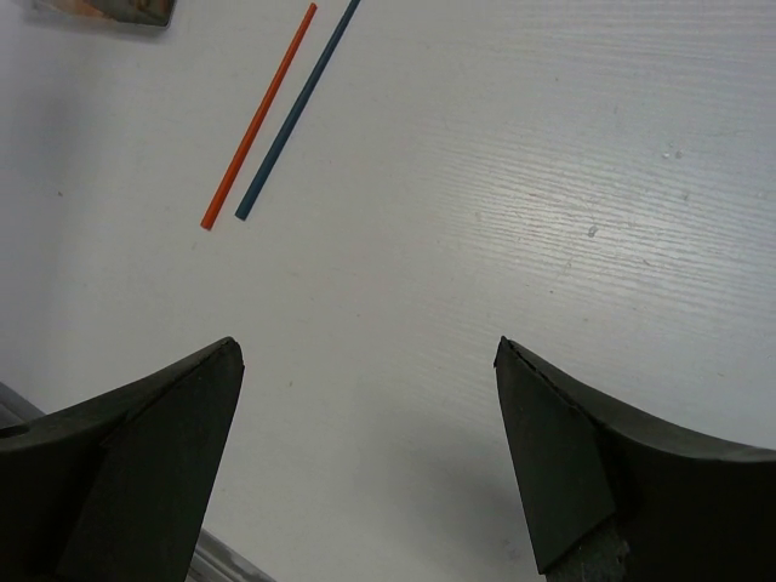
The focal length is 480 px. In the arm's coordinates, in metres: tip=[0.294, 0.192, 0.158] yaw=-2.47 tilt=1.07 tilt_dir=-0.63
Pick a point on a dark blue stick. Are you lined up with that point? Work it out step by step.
Dark blue stick: at (279, 144)
Where the gripper would land, going straight down: (484, 354)
Error right in the picture ≈ -0.149 m
Error up in the picture ≈ 0.154 m
Picture right, in the arm's axes = (cos(yaw), sin(yaw)) = (cos(-2.47), sin(-2.47)) = (-0.783, -0.622)
Picture up, in the arm's axes = (-sin(yaw), cos(yaw)) = (0.622, -0.783)
Move = error right × picture right + error up × picture up = -0.149 × (-0.783, -0.622) + 0.154 × (0.622, -0.783) = (0.212, -0.028) m
Goal = tip + move = (0.294, 0.192) + (0.212, -0.028) = (0.506, 0.164) m
Distance to move = √(0.212² + (-0.028)²) = 0.214 m
Lined up (within 0.02 m)? 0.214 ≥ 0.02, so no
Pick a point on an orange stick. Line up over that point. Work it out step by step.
Orange stick: at (222, 193)
Where the gripper would land, going straight down: (484, 354)
Error right in the picture ≈ -0.203 m
Error up in the picture ≈ 0.124 m
Picture right, in the arm's axes = (cos(yaw), sin(yaw)) = (cos(-2.47), sin(-2.47)) = (-0.783, -0.622)
Picture up, in the arm's axes = (-sin(yaw), cos(yaw)) = (0.622, -0.783)
Move = error right × picture right + error up × picture up = -0.203 × (-0.783, -0.622) + 0.124 × (0.622, -0.783) = (0.236, 0.029) m
Goal = tip + move = (0.294, 0.192) + (0.236, 0.029) = (0.530, 0.221) m
Distance to move = √(0.236² + 0.029²) = 0.238 m
Lined up already (within 0.02 m)? 0.238 ≥ 0.02, so no
